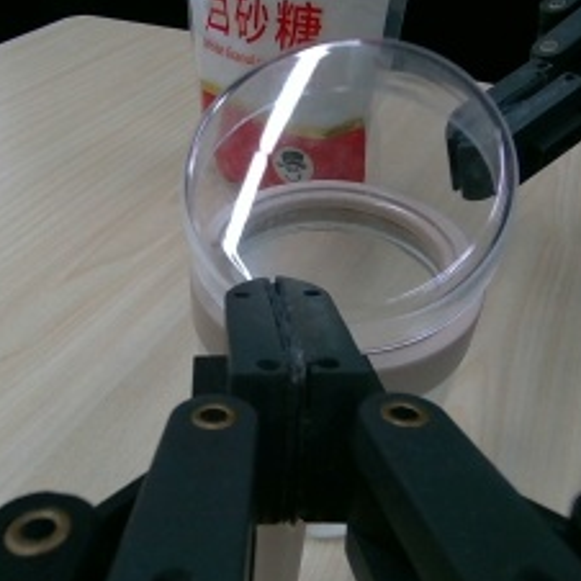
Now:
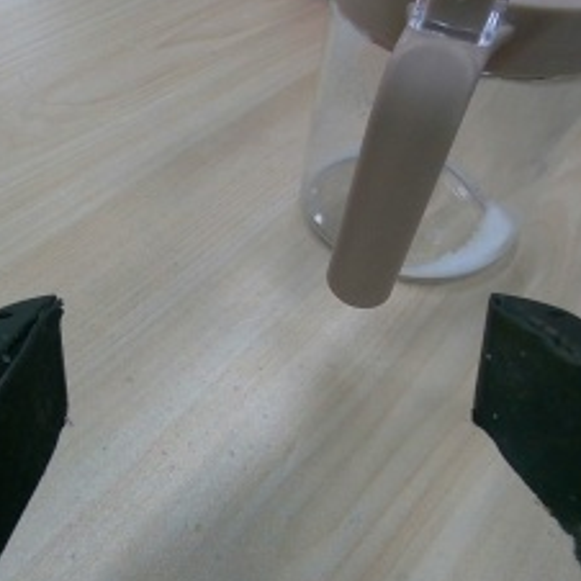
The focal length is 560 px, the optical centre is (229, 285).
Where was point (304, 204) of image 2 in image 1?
hidden
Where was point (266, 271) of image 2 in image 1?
hidden
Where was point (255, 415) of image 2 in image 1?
out of view
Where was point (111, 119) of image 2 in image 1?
[23, 377]
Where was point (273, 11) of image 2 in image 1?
[176, 217]
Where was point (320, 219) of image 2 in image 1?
hidden
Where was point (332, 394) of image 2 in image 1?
out of view
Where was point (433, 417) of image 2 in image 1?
out of view
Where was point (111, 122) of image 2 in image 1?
[23, 381]
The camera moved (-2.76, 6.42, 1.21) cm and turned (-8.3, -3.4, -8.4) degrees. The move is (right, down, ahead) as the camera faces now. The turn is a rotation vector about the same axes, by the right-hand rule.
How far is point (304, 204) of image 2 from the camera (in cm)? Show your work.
In image 1: hidden, so can't triangulate
Depth by eye ≈ 20.4 cm
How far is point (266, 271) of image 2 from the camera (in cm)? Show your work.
In image 1: hidden, so can't triangulate
Depth by eye ≈ 19.0 cm
